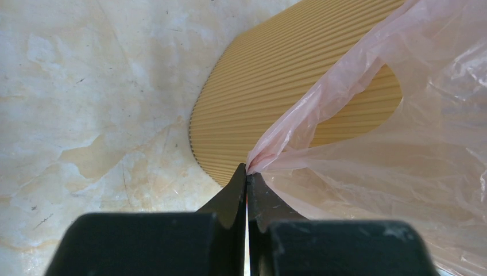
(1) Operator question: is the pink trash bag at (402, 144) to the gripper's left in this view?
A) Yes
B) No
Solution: B
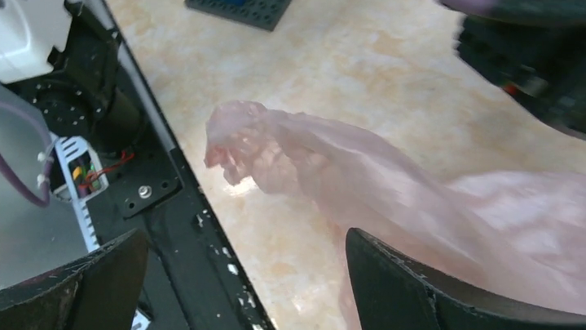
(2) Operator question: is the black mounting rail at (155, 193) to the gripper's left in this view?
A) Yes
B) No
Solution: A
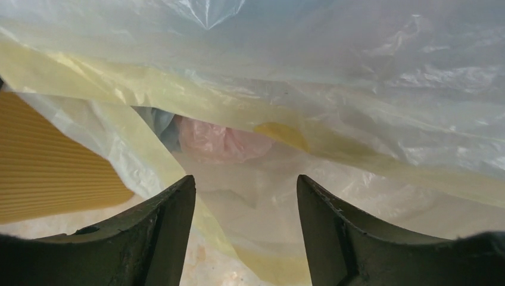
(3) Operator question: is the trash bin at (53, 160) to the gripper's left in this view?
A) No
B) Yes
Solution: B
